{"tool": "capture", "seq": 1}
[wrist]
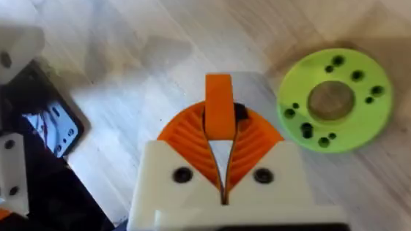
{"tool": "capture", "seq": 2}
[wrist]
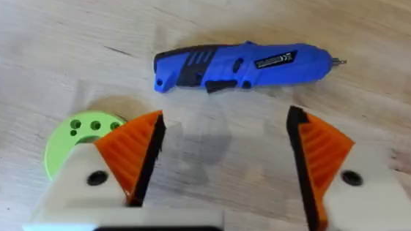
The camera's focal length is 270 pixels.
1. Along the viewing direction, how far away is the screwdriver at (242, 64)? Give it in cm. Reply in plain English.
Looking through the camera, the screwdriver at (242, 64) is about 29.1 cm away.
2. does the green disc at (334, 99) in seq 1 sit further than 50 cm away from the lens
No
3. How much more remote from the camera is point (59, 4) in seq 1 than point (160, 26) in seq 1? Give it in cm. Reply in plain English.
The extra depth of point (59, 4) in seq 1 over point (160, 26) in seq 1 is 5.9 cm.
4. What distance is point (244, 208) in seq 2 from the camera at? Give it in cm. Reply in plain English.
Along the camera's viewing axis, point (244, 208) in seq 2 is 30.5 cm out.
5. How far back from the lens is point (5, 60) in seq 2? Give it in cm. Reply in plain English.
From where the picture was taken, point (5, 60) in seq 2 is about 31.4 cm away.
